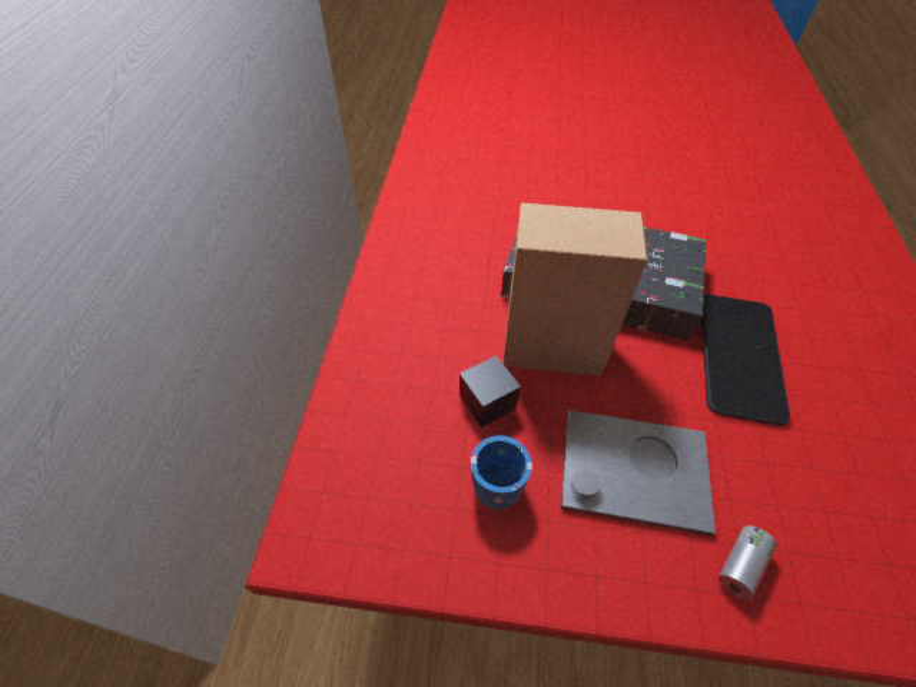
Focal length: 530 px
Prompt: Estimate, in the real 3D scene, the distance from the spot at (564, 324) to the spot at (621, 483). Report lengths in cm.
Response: About 14.9 centimetres.

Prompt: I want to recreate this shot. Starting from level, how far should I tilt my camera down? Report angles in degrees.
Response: About 53°.

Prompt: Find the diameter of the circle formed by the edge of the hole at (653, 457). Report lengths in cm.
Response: About 4.3 centimetres.

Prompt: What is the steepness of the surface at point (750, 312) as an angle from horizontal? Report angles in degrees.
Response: About 0°.

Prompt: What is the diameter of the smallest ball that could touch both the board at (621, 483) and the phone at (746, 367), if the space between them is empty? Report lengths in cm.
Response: About 2.9 centimetres.

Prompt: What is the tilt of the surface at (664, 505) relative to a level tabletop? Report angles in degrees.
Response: About 0°.

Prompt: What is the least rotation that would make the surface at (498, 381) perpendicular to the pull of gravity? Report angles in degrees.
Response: About 0°.

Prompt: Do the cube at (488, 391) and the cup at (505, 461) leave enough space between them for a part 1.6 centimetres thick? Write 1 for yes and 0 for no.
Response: 1

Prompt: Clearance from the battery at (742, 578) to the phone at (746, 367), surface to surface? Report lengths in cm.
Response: About 11.3 centimetres.

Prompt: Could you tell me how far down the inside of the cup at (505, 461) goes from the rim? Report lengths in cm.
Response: About 4.3 centimetres.

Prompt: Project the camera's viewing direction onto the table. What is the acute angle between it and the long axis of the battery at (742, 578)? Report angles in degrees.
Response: About 40°.

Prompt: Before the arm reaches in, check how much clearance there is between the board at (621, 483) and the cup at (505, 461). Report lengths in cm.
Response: About 3.4 centimetres.

